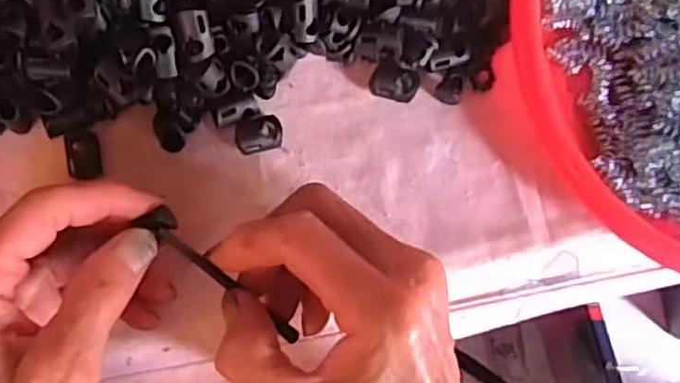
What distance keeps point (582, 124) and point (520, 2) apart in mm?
63

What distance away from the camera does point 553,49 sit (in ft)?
1.051

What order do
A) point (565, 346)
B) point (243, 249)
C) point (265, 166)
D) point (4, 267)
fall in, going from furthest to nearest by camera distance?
point (565, 346) → point (265, 166) → point (243, 249) → point (4, 267)

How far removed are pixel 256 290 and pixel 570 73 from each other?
172 millimetres

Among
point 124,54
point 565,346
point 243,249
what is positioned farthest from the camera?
point 565,346

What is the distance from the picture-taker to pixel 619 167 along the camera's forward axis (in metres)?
0.315

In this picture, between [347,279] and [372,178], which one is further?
[372,178]

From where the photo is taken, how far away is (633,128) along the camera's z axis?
0.321 m

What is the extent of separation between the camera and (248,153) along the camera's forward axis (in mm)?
287

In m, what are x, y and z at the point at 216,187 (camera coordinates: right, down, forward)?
(-0.054, -0.002, 0.286)

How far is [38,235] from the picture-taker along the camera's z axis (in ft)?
0.712

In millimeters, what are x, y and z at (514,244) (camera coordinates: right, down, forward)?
(76, 25, 312)

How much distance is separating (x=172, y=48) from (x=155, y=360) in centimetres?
13.2

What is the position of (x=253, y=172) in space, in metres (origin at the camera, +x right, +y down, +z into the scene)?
(-0.039, -0.008, 0.291)

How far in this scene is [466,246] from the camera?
30.8cm

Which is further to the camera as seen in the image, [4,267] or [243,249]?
[243,249]

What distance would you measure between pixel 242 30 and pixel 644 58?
0.176 m

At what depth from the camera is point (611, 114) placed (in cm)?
32.1

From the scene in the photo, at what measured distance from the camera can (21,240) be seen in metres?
0.213

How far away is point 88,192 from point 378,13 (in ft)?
0.471

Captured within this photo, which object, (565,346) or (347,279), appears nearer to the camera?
(347,279)

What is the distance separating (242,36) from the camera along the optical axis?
27.4 cm

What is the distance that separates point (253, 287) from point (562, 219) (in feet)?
0.485
